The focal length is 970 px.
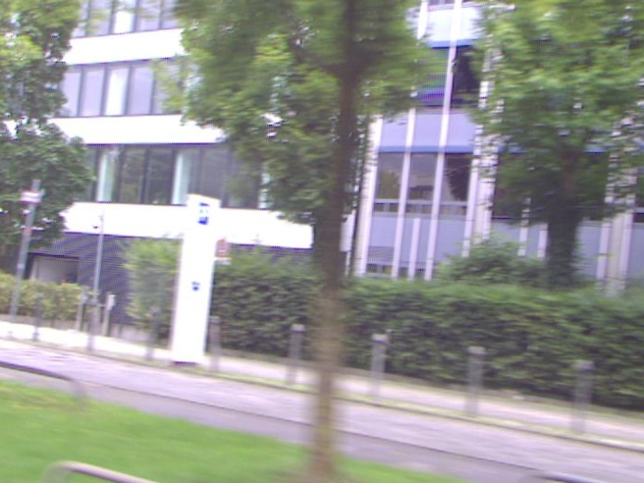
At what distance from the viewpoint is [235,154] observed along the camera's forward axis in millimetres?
20945

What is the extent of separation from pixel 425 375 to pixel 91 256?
73.6ft

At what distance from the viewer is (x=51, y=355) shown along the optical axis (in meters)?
16.0

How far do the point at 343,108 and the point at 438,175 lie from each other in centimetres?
2263

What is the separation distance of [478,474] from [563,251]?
12322mm

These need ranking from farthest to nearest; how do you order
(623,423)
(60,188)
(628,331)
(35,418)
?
1. (60,188)
2. (628,331)
3. (623,423)
4. (35,418)

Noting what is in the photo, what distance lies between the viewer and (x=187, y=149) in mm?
35941

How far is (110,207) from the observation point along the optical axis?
3792 centimetres

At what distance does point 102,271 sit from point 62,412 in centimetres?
2515

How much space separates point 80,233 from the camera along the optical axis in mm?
38831

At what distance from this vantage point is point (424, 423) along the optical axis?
11.8 m

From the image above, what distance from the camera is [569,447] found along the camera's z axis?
35.7 feet

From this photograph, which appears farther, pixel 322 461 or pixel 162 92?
pixel 162 92

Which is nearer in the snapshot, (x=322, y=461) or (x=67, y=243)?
(x=322, y=461)

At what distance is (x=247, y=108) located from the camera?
20.7 m

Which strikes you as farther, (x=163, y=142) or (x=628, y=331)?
(x=163, y=142)

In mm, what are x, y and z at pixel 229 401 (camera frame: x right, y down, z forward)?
(-1174, 1951, 12192)

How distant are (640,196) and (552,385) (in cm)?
593

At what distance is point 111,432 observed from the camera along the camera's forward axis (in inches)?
351

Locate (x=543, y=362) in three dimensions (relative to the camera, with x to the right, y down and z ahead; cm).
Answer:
(413, 217, 1780)

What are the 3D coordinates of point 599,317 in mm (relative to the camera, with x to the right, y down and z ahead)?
(4951, 1312, 17070)

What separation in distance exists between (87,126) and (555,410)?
27336mm

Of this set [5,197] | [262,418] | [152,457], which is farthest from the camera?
[5,197]
